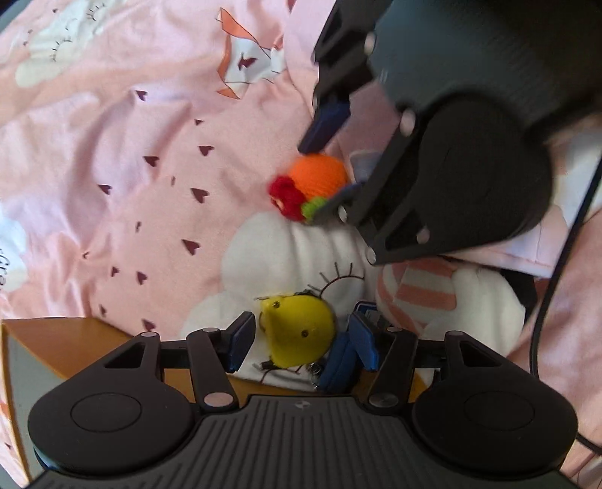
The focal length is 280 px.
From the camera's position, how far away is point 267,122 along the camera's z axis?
0.163m

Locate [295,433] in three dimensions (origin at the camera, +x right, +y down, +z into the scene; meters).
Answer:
(-0.002, 0.037, 0.049)

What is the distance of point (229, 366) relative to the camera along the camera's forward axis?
9.7 centimetres

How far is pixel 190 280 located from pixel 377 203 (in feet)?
0.428

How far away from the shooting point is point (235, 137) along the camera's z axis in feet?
0.543

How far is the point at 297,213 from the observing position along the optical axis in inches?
5.92

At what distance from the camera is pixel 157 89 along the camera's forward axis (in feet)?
0.602

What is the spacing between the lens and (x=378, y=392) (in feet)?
0.203

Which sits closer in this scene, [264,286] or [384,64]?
[384,64]

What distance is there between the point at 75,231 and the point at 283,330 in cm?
22.2

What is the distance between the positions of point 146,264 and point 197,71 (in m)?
0.162

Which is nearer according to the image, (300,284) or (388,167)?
(388,167)

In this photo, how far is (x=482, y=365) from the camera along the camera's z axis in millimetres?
70

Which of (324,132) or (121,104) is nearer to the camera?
(324,132)

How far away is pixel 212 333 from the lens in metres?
0.098

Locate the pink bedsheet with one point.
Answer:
(113, 158)

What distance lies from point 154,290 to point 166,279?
1.9cm

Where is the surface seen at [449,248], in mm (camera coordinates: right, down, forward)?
(39, 0, 69)

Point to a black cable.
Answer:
(552, 287)
